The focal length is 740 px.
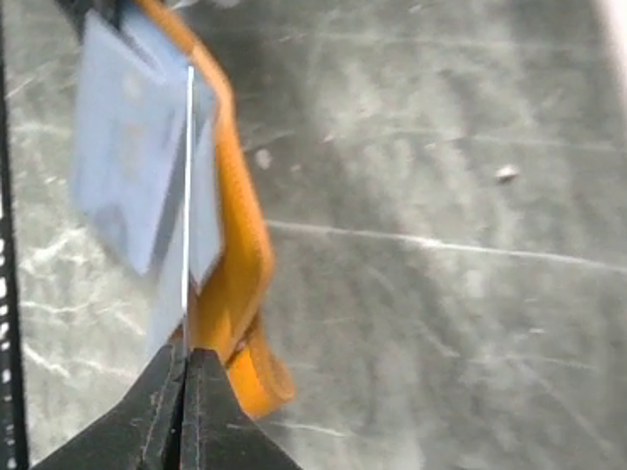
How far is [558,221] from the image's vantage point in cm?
26.3

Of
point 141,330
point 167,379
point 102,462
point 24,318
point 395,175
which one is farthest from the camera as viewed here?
point 24,318

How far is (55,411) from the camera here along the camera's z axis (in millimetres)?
317

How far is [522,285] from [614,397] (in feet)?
0.15

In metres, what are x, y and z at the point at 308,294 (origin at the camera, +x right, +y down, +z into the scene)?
(-0.003, 0.023, 0.288)

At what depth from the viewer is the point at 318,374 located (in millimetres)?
281

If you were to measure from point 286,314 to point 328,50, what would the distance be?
108mm

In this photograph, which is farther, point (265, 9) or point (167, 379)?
point (265, 9)

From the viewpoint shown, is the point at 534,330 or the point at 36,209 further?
the point at 36,209

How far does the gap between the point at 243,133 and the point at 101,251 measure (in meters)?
0.08

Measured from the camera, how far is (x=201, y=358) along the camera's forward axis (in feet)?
0.44

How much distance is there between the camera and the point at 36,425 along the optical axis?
319 mm

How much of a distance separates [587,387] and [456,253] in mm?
61

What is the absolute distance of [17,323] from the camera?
33.5cm

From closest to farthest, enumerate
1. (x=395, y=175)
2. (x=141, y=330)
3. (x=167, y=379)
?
1. (x=167, y=379)
2. (x=395, y=175)
3. (x=141, y=330)

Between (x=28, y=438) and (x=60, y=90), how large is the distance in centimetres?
16.8

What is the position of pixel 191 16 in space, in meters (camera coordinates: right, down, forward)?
(-0.056, -0.099, 0.333)

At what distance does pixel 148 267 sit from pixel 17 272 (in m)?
0.09

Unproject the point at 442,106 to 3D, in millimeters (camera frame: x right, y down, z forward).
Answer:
(46, -47, 284)

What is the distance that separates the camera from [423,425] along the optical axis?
10.40 inches

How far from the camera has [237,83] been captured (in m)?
0.32

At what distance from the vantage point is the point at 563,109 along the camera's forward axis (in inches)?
10.62

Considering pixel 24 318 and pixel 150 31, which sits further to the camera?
pixel 24 318
